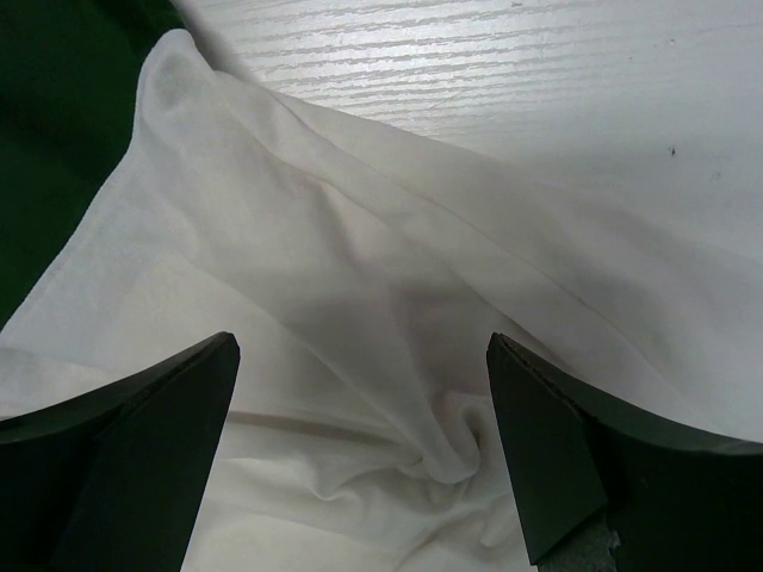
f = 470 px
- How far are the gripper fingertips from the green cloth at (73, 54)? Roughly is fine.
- 0.14 meters
